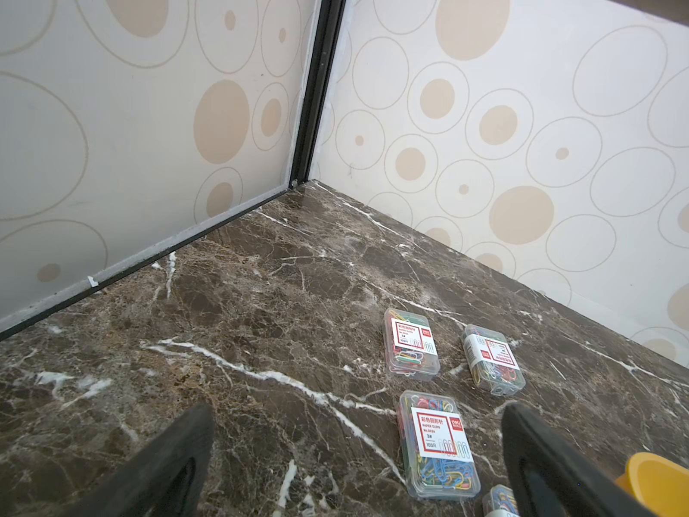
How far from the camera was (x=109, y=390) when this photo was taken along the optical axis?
211 mm

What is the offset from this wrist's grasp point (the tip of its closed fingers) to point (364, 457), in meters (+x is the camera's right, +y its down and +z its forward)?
(0.012, 0.095, 0.130)

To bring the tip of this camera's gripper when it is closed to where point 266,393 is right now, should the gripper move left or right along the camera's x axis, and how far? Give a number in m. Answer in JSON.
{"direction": "left", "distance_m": 0.067}

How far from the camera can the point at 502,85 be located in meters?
0.459

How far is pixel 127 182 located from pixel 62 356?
17.8cm

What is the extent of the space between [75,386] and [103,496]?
0.202 meters

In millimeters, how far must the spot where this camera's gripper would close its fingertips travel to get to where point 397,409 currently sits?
192

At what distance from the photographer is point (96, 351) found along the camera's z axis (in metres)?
0.229

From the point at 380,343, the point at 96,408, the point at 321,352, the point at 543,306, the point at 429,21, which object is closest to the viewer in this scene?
the point at 96,408

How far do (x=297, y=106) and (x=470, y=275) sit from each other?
434 mm

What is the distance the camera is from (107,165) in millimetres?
295

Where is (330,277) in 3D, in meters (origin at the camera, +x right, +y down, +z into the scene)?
(-0.017, 0.023, 0.379)

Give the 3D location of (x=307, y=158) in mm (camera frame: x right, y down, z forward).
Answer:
(-76, -197, 613)

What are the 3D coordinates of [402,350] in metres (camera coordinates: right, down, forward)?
(0.059, 0.086, 0.289)

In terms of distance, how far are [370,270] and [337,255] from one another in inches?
2.04

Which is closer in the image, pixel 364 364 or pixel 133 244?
pixel 364 364

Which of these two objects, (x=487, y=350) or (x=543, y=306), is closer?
(x=487, y=350)

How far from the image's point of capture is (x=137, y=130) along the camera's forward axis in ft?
1.005

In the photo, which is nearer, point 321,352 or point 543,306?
point 321,352

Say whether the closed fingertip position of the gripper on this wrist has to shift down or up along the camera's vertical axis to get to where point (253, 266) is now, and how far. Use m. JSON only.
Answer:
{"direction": "up", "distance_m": 0.041}

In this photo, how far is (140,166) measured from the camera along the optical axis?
0.325 metres

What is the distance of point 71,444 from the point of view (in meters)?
0.184

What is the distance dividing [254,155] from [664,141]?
636 mm

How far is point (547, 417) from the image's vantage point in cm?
30.8

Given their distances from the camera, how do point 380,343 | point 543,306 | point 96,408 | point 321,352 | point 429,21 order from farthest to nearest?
point 543,306, point 429,21, point 380,343, point 321,352, point 96,408

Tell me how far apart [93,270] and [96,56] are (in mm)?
199

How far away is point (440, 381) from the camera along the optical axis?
0.995ft
